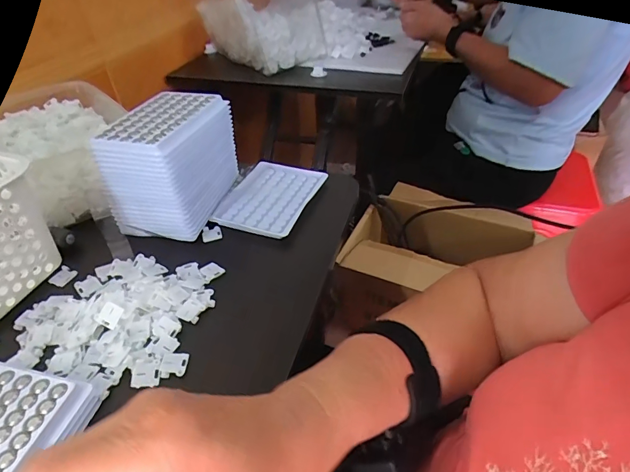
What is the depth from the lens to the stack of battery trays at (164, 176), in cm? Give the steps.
Edges: (164, 91), (164, 238)
True span across the line of sight ≈ 16.4 cm
Apparent span = 238 - 91 = 147 px
Focal length ≈ 400 px
Depth = focal length * true span / apparent span = 400 * 16.4 / 147 = 44.6 cm
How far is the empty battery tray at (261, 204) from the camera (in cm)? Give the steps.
Edges: (209, 220), (328, 175)
True span across the line of sight ≈ 15.3 cm
Apparent span = sqrt((328 - 209)^2 + (220 - 175)^2) = 127 px
Depth = focal length * true span / apparent span = 400 * 15.3 / 127 = 48.2 cm
